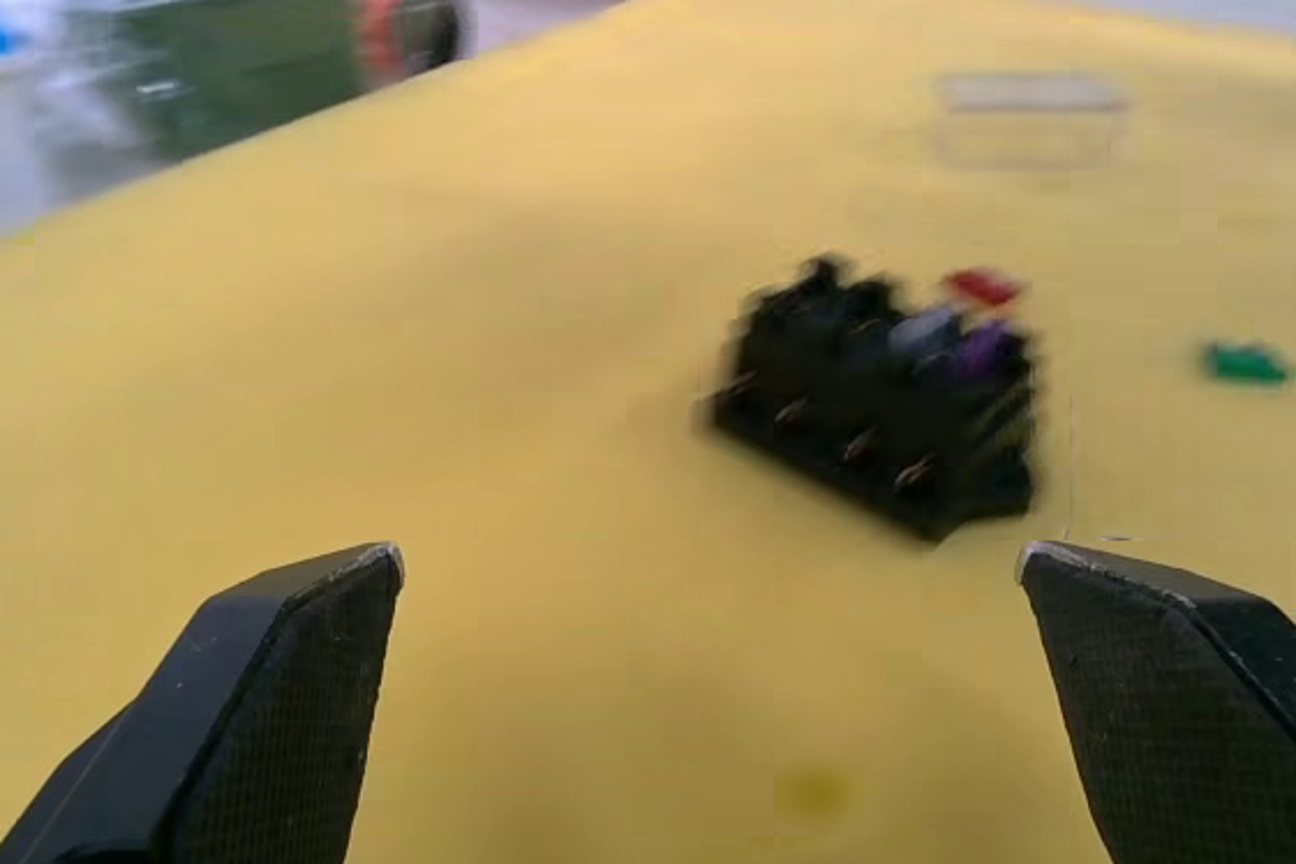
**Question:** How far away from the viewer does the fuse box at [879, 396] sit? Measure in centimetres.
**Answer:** 18.8 centimetres

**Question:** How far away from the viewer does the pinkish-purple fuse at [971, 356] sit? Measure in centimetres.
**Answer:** 18.5 centimetres

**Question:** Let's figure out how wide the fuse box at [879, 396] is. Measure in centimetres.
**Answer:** 4.2 centimetres

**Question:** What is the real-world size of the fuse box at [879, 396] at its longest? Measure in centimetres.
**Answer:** 6.8 centimetres

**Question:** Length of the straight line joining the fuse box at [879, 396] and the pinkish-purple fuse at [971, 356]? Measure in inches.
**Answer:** 0.8 inches

